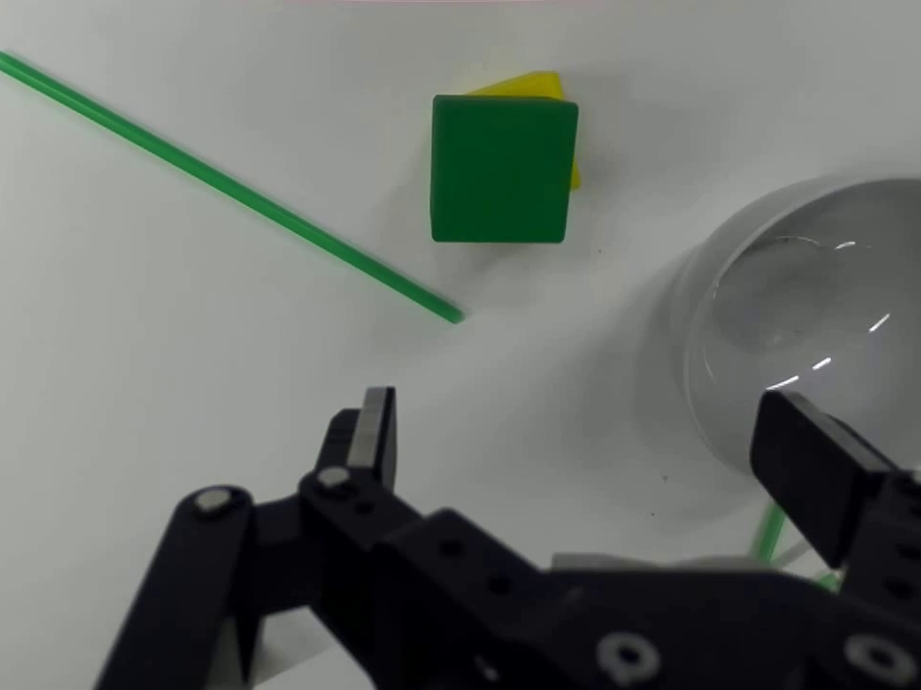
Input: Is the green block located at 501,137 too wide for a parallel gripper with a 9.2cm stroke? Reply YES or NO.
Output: NO
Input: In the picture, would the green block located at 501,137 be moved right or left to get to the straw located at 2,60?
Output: left
